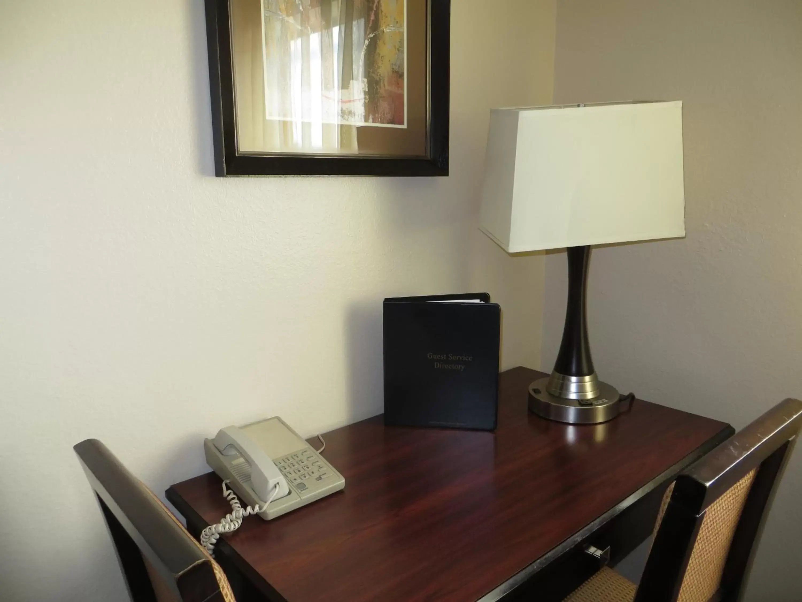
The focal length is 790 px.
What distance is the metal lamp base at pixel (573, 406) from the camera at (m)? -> 1.75
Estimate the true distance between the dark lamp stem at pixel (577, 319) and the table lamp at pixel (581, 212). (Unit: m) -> 0.31
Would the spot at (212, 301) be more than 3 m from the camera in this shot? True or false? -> false
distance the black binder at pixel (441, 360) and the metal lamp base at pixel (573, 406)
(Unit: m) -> 0.32
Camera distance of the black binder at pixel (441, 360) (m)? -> 1.71
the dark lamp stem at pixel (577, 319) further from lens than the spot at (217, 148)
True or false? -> true
